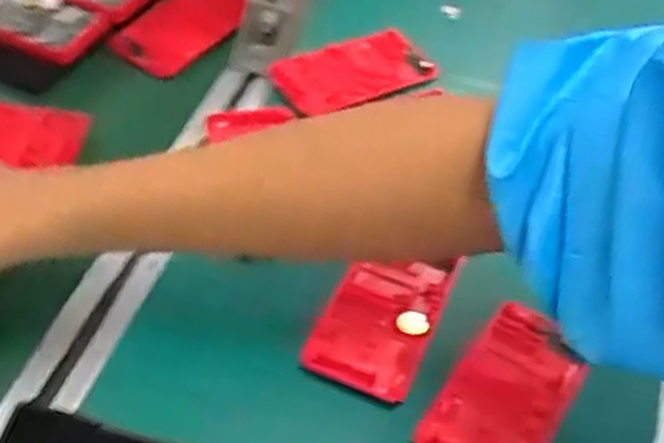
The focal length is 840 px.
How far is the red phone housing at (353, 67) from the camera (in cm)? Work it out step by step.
Endpoints: (278, 93), (422, 53)
True span ≈ 11.2 cm
Span in the image = √((422 − 278)² + (93 − 53)²) = 149 px
Depth = focal length × true span / span in the image = 840 × 11.2 / 149 = 63.1 cm
